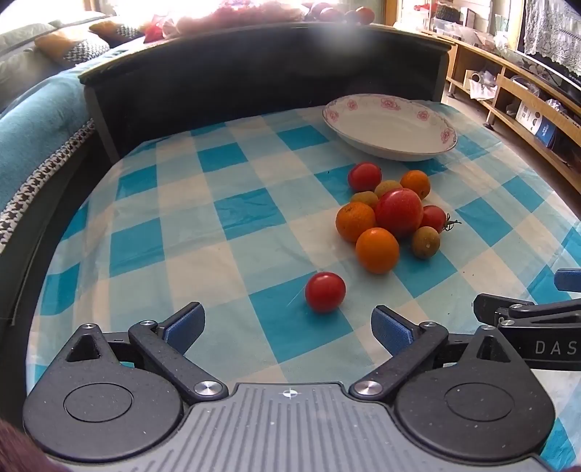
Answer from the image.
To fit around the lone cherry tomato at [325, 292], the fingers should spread 28mm.
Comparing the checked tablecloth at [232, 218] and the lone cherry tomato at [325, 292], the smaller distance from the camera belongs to the lone cherry tomato.
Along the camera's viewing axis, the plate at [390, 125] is 338mm out.
